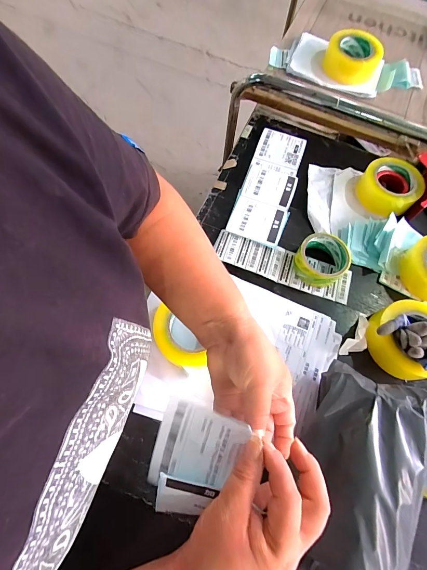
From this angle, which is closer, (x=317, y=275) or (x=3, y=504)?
(x=3, y=504)

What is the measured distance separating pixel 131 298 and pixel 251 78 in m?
0.650

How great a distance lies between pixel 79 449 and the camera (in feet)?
0.700

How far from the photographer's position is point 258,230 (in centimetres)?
57.0

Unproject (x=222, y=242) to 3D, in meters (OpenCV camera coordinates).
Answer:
(0.016, -0.080, 0.563)

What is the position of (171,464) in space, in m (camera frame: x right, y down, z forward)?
(-0.040, 0.168, 0.279)

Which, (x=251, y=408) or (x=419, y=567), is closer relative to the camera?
(x=251, y=408)

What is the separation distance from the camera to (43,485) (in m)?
0.194

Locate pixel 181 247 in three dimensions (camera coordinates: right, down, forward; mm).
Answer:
(-33, -39, 306)

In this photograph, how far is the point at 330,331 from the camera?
0.510 metres

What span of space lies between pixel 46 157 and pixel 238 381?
225 millimetres

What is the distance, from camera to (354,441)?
36.4 centimetres

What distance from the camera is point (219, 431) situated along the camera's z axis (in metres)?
0.270

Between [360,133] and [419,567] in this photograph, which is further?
[360,133]

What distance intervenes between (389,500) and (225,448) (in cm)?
21.6

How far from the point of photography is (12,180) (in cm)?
14.4

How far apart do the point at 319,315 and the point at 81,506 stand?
1.385 feet

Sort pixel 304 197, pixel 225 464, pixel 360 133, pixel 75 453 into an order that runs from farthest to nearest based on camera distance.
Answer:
pixel 360 133, pixel 304 197, pixel 225 464, pixel 75 453

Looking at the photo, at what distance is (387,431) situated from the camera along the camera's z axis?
1.179ft

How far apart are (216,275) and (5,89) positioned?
21.4cm

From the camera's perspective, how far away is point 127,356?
0.240 m

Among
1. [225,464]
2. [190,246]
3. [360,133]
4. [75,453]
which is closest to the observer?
[75,453]

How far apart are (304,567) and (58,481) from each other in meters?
0.307
